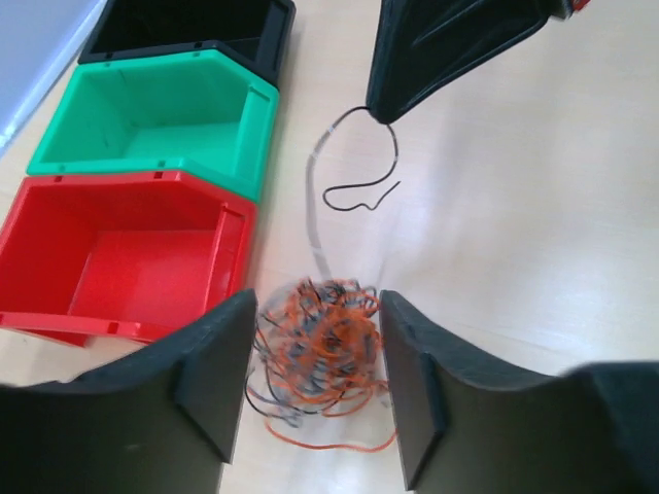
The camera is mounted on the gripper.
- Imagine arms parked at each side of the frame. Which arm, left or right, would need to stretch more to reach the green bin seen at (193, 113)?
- right
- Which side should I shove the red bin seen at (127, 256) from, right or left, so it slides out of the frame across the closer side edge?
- right
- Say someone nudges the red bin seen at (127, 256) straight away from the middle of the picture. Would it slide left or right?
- left
